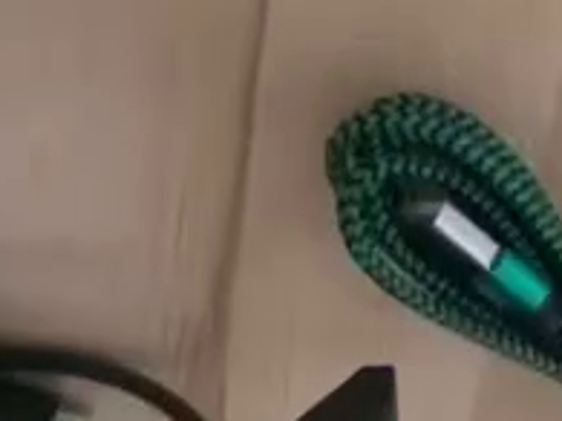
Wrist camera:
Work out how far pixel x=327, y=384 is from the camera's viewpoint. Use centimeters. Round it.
Approximately 17 centimeters.
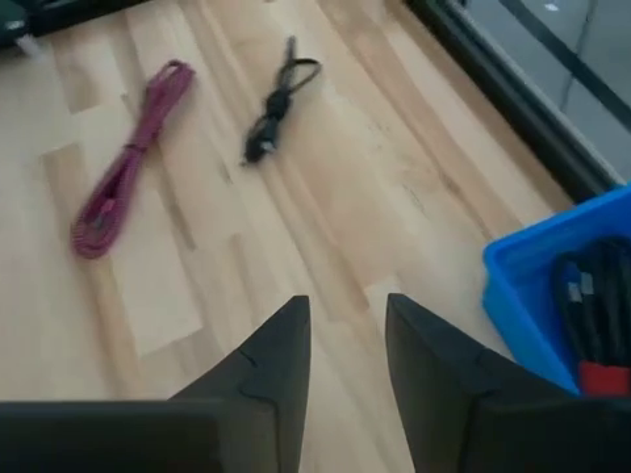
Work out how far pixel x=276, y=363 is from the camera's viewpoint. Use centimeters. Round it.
Approximately 7 centimeters.
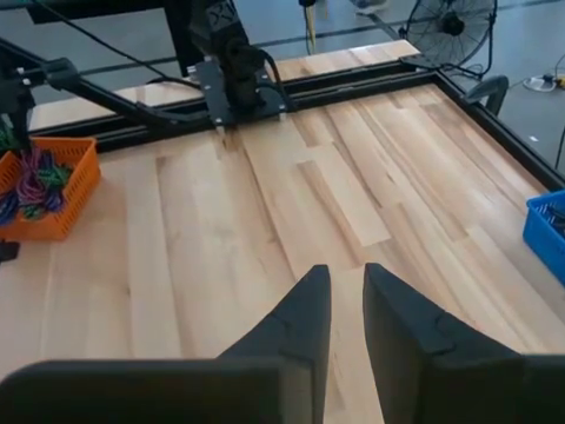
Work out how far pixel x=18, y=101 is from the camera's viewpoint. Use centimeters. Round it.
Approximately 44 centimeters.
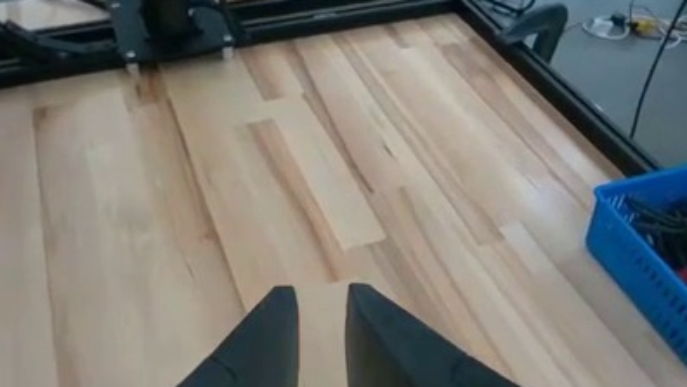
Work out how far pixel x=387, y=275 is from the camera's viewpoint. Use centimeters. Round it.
Approximately 45 centimeters.
